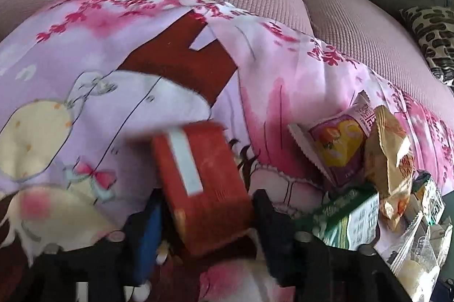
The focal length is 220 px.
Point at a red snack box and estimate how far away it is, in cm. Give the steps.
Pixel: (208, 200)
Opposite edges: (179, 127), (225, 244)
Span in the image = √((225 - 179)² + (244 - 127)²) = 126 px
Actual span ≈ 6.7 cm
Distance = focal length · actual span / span in the image = 220 · 6.7 / 126 = 11.7 cm
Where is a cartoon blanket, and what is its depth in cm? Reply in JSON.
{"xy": [35, 162], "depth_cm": 10.8}
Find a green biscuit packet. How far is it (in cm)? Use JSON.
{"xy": [346, 221], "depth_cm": 9.4}
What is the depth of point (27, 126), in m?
0.12
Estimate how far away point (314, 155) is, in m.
0.14
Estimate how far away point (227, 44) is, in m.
0.19
